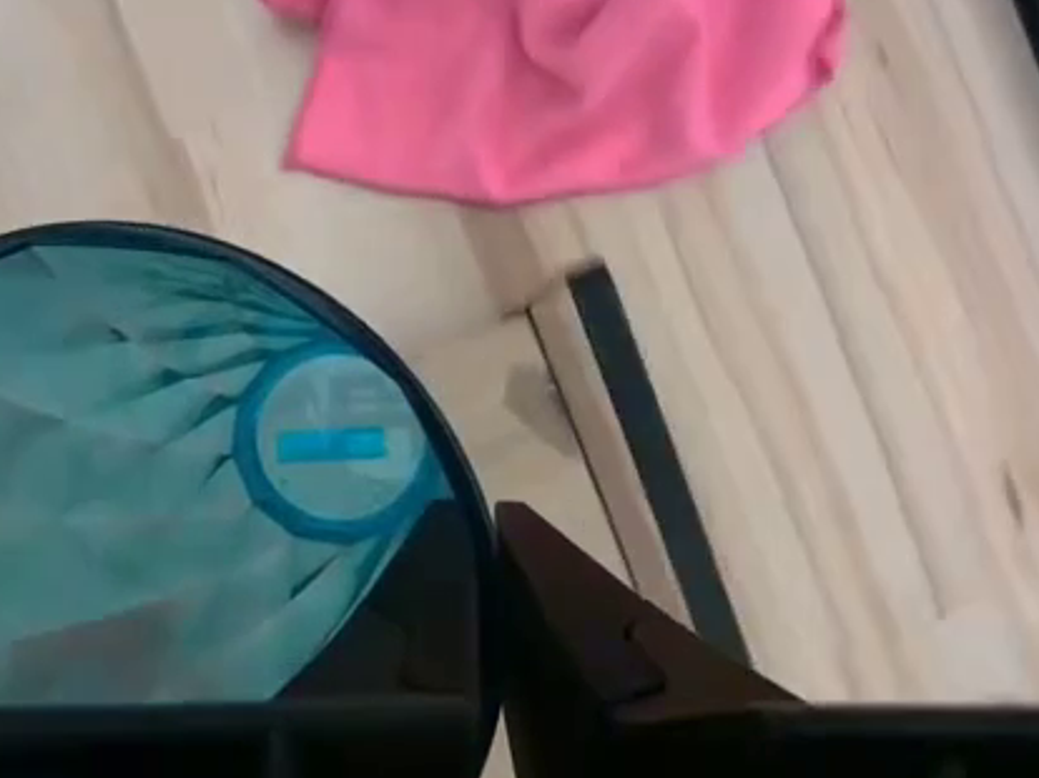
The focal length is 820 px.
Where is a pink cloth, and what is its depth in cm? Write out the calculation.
Pixel: (550, 66)
Edges: (317, 70), (834, 70)
Span in the image = 834 − 317 = 517 px
Physical span ≈ 24.1 cm
Depth = focal length × physical span / span in the image = 820 × 24.1 / 517 = 38.2 cm
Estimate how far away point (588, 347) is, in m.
0.39
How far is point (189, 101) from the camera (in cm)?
38.7
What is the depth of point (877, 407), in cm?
38.9
